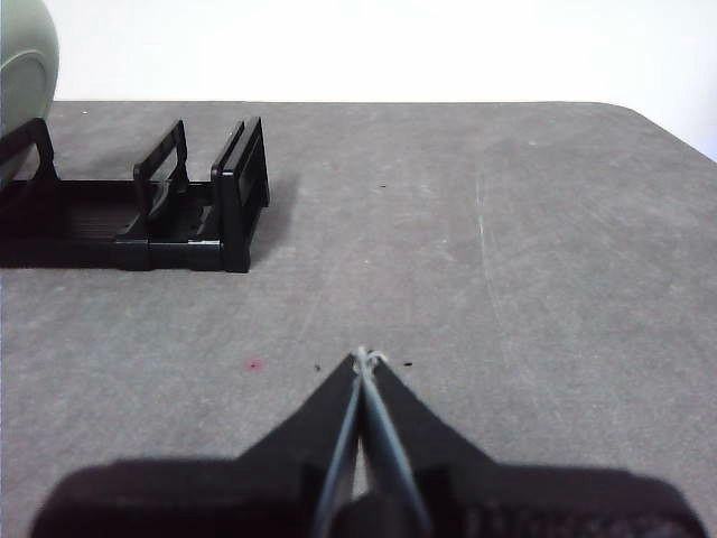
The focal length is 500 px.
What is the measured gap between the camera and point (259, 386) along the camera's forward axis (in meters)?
0.28

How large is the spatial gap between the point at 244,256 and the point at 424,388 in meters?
0.17

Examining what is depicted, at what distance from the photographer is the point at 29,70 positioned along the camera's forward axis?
356 mm

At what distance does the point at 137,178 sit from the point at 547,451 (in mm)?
297

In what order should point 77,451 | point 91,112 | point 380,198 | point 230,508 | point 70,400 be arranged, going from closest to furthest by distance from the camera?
point 230,508
point 77,451
point 70,400
point 380,198
point 91,112

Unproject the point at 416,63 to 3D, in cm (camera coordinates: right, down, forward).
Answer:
(6.7, -28.2, 69.9)

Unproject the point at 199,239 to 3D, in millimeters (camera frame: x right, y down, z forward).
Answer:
(-119, -20, 359)

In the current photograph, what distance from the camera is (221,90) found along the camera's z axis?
0.70 meters

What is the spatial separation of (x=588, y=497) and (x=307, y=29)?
0.71 meters

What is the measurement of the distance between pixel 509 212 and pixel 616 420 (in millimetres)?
228

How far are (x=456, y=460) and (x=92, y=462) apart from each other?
0.22 meters

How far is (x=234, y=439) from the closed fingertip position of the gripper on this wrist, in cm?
14.2

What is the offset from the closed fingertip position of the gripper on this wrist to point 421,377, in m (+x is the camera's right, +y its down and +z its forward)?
(0.031, 0.036, 0.149)

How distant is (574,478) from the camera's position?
0.06 meters

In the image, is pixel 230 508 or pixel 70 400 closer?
pixel 230 508

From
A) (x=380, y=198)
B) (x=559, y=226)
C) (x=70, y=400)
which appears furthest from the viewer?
(x=380, y=198)

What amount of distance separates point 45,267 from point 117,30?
0.43m

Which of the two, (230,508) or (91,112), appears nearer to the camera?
(230,508)

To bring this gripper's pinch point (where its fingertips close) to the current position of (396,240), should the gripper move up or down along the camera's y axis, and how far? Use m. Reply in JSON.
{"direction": "up", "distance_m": 0.048}

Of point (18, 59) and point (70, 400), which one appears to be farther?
point (18, 59)

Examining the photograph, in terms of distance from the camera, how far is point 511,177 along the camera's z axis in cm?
51.1

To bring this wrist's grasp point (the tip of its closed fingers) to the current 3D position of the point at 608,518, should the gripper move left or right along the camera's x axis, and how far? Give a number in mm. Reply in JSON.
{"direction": "right", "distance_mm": 26}

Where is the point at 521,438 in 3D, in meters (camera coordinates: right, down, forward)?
(0.076, 0.085, 0.250)

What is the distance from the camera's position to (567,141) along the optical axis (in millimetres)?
599

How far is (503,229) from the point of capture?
424 millimetres

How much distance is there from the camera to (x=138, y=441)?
0.24 m

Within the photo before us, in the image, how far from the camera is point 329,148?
571 millimetres
